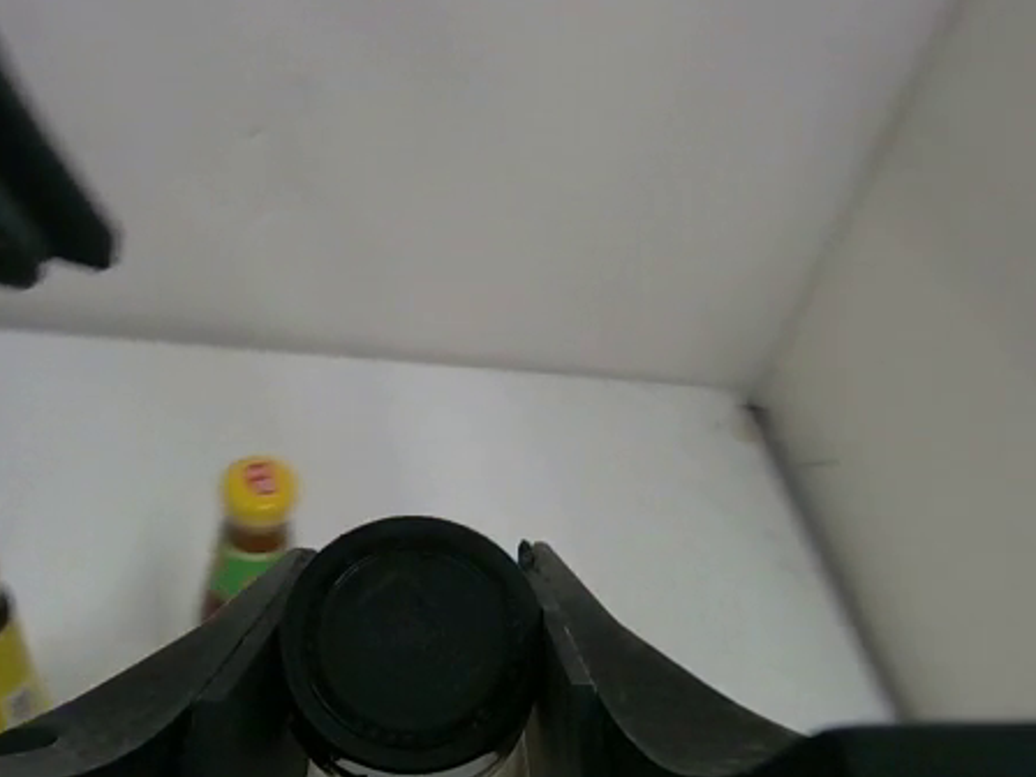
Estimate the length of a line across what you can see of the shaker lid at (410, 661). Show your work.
True size ~ 3.3 cm
Endpoints: (410, 519), (410, 773)
Size in the image = 773 - 519 = 254 px
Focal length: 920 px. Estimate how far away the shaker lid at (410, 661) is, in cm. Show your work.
Depth = focal length * true size / size in the image = 920 * 3.3 / 254 = 12.0 cm
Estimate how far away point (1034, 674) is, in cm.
52.7
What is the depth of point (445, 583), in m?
0.12
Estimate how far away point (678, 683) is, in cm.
8.8
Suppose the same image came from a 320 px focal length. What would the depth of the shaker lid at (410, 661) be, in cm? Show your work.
Depth = focal length * true size / size in the image = 320 * 3.3 / 254 = 4.2 cm
